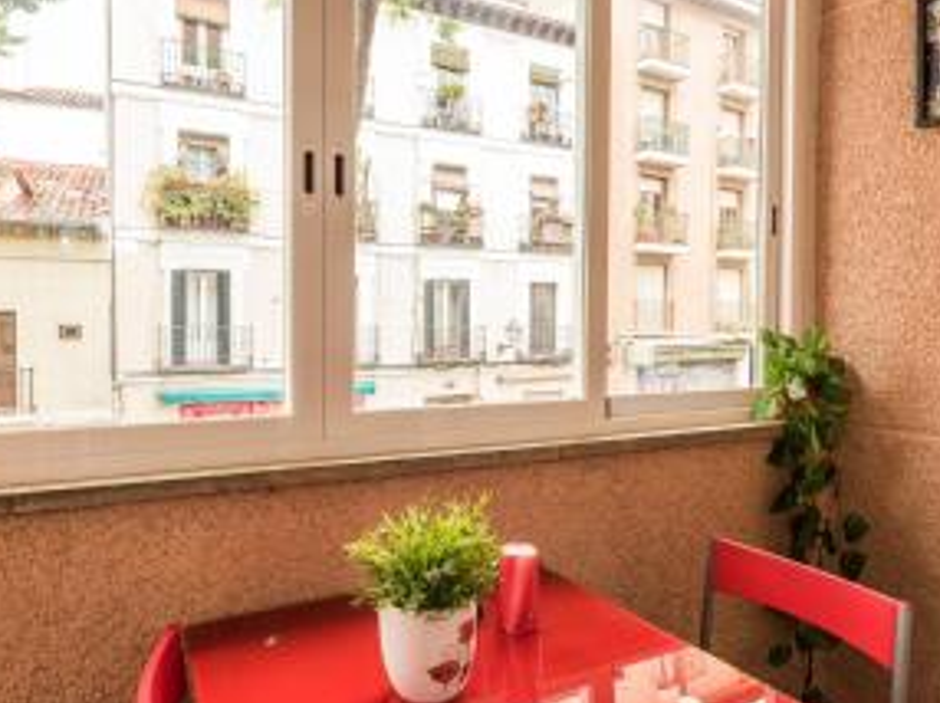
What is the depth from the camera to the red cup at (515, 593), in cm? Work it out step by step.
Opposite edges: (523, 541), (511, 634)
Physical size parallel to the image plane ≈ 17.1 cm
Apparent size = sqrt((523 - 511)^2 + (634 - 541)^2) = 94 px
Focal length ≈ 780 px
Depth = focal length * physical size / apparent size = 780 * 17.1 / 94 = 141.9 cm
